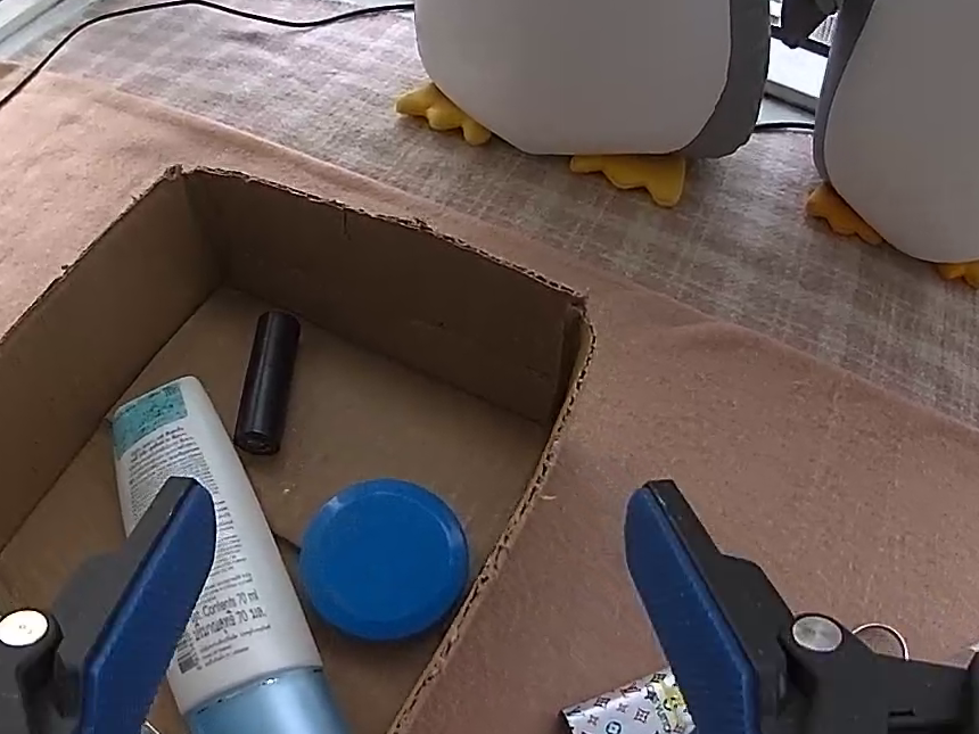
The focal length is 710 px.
(1) open gripper how much for the round blue lid at column 386, row 565?
Solution: The round blue lid at column 386, row 565 is roughly 1.9 inches across.
(2) Which is nearer to the camera, would you say: the round blue lid at column 386, row 565 or the cardboard box at column 443, row 364?
Solution: Of the cardboard box at column 443, row 364 and the round blue lid at column 386, row 565, the one nearer the lens is the round blue lid.
